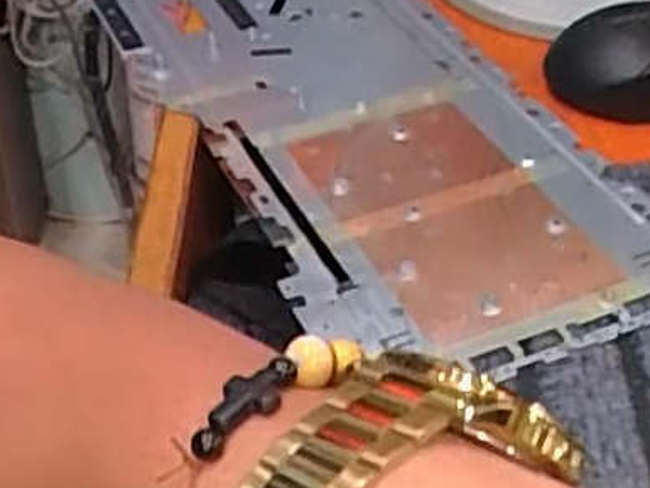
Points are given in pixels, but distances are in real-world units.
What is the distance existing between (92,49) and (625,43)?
1.001m

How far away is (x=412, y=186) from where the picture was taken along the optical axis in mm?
428

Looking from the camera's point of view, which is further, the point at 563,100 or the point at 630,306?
the point at 563,100

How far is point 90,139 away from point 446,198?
1.223 m

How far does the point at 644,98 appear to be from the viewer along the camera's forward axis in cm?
47.2

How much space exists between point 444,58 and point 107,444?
1.193 ft

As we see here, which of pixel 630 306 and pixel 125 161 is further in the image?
pixel 125 161

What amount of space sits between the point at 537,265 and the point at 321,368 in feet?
0.676

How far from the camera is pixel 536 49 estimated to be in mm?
530

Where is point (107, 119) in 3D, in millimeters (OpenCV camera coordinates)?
(-310, -178, 1498)

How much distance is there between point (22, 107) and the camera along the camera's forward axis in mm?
1542

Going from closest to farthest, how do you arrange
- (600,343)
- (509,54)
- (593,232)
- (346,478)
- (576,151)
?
(346,478) → (600,343) → (593,232) → (576,151) → (509,54)

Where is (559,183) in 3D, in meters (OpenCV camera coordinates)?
(0.097, -0.025, 0.434)

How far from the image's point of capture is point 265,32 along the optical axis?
0.539 m

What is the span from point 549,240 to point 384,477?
0.820 feet

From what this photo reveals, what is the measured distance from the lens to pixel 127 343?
0.222 metres

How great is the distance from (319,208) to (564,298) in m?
0.098

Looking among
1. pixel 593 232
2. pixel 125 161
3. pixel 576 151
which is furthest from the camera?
pixel 125 161

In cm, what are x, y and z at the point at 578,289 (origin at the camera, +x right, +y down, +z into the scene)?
(9.1, 1.6, 37.6)

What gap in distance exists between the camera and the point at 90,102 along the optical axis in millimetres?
1493

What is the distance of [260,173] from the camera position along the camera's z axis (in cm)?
43.0

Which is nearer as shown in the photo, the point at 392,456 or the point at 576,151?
the point at 392,456

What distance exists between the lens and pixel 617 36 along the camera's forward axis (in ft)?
1.573
